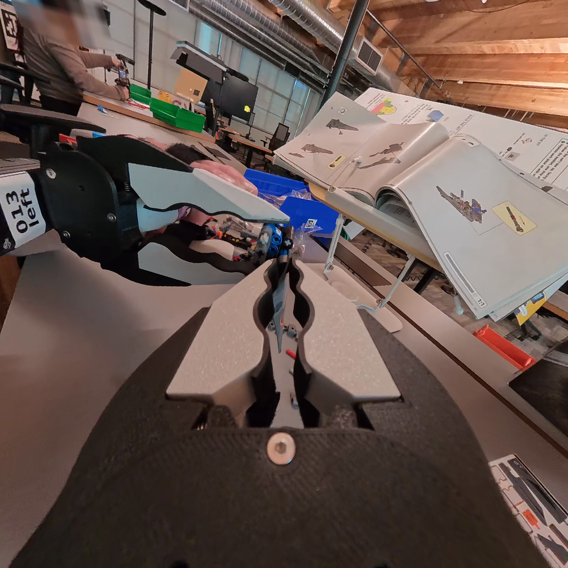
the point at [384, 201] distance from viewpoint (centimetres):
36.5
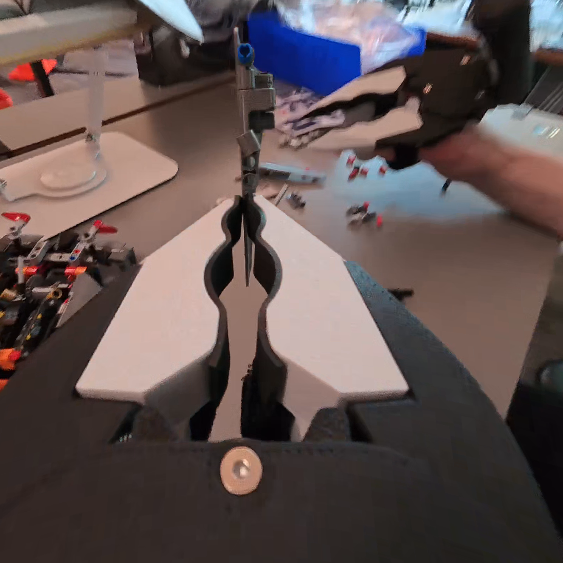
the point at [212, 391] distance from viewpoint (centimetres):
7.9
